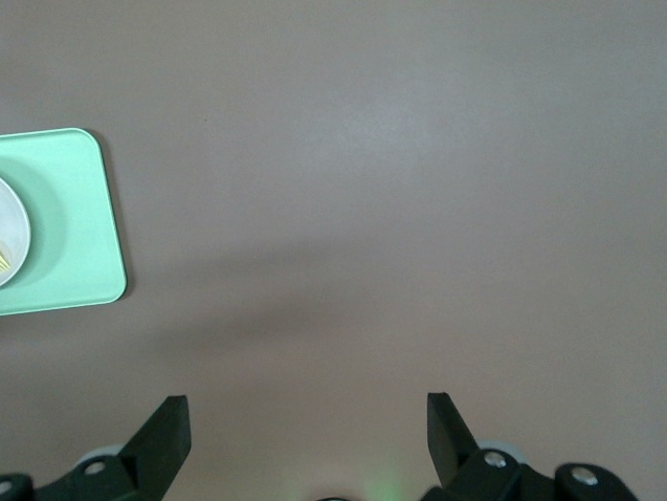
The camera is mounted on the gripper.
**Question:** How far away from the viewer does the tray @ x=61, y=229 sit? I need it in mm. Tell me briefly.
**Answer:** The estimated depth of the tray @ x=61, y=229 from the camera is 618 millimeters.

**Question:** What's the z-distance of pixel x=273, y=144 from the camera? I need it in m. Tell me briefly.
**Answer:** From the lens, pixel x=273, y=144 is about 0.602 meters away.

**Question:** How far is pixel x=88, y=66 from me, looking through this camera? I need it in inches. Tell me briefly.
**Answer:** From the viewpoint of this photo, pixel x=88, y=66 is 22.8 inches away.

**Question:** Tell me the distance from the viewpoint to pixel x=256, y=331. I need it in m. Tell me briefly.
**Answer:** From where the picture was taken, pixel x=256, y=331 is about 0.654 meters away.

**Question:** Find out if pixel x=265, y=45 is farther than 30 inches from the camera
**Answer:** no

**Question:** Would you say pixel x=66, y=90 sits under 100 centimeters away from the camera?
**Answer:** yes

